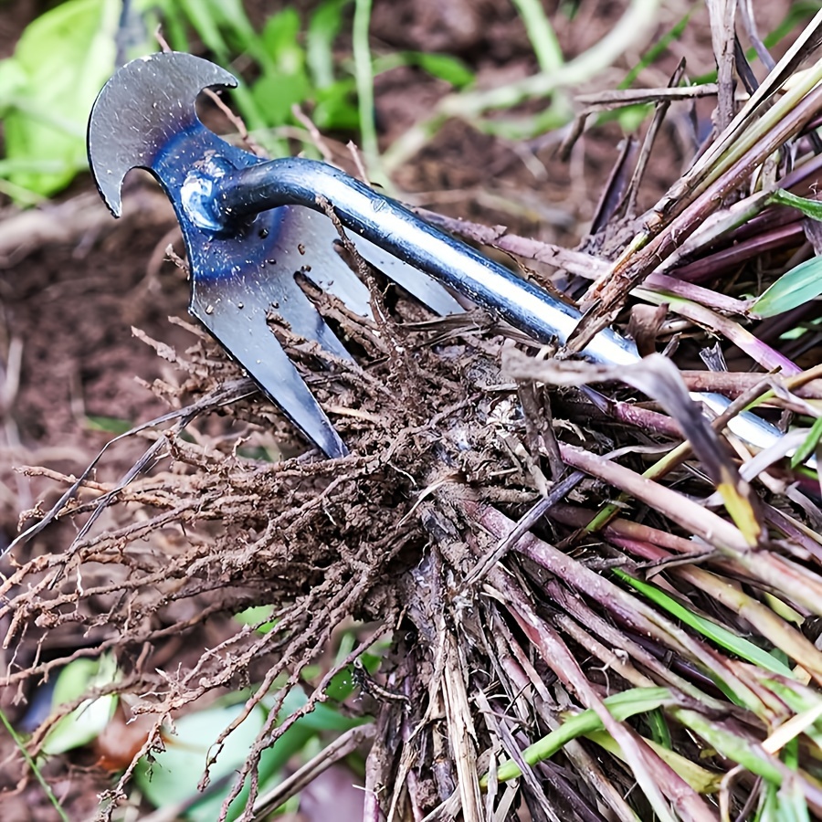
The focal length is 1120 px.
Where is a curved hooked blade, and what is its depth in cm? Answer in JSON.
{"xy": [214, 258], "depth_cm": 32.8}
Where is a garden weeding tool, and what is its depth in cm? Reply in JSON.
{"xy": [296, 238], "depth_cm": 33.6}
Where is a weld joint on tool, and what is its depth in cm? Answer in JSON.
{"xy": [207, 196], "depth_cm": 32.9}
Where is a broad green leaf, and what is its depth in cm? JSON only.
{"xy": [85, 711], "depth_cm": 39.5}
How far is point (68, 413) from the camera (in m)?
0.490
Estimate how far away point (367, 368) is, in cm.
32.8
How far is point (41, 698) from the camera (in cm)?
43.6
